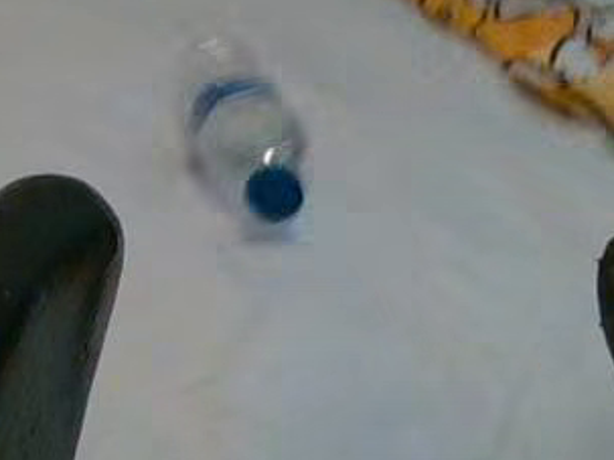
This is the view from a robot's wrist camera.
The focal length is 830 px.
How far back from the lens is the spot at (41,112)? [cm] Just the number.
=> 53.7
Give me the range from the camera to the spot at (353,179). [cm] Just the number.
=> 53.7
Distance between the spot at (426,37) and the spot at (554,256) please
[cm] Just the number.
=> 37.8
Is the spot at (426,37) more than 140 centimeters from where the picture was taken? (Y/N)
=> N
